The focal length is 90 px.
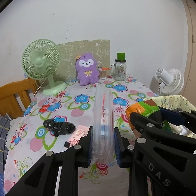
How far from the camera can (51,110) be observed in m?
0.372

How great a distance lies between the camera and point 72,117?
327mm

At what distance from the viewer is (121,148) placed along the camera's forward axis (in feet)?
0.229

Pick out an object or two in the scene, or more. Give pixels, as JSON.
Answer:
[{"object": "clear pouch", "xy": [104, 119]}]

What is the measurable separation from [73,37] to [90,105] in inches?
19.24

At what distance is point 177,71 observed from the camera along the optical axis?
0.562 metres

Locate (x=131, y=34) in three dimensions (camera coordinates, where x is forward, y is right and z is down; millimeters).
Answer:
(564, 250, -503)

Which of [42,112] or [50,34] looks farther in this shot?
[50,34]

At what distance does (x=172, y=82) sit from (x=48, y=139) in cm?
91.3

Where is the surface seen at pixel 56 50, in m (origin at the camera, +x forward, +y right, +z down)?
(0.374, -0.202, -0.234)

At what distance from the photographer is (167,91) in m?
0.647

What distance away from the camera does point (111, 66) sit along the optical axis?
0.587 meters

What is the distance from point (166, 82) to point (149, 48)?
0.337 metres

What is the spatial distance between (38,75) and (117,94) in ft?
1.365

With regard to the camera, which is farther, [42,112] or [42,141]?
[42,112]

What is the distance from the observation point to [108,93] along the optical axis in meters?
0.127

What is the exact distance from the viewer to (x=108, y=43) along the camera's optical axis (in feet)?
1.921

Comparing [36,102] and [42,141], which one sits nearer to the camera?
[42,141]
